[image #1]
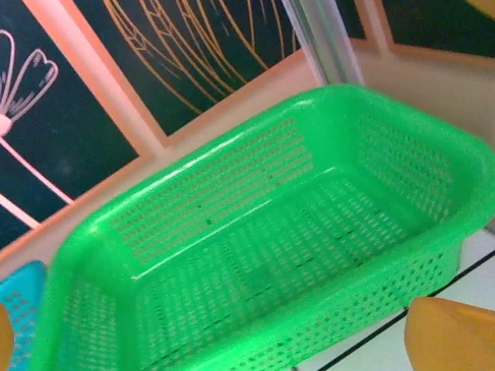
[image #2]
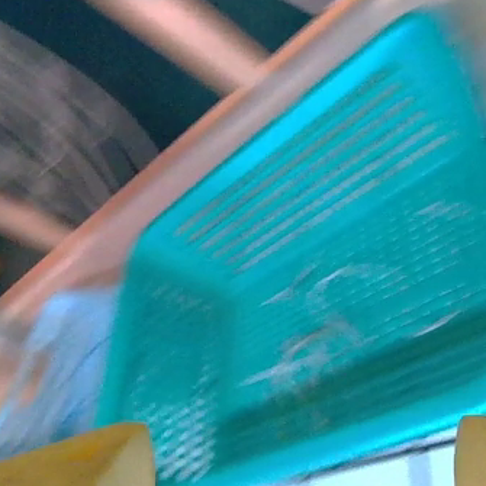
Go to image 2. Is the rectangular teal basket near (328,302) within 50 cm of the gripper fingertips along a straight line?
yes

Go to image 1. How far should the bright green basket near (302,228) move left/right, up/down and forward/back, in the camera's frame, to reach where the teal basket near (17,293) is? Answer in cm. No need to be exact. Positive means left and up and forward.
[32, -8, 4]

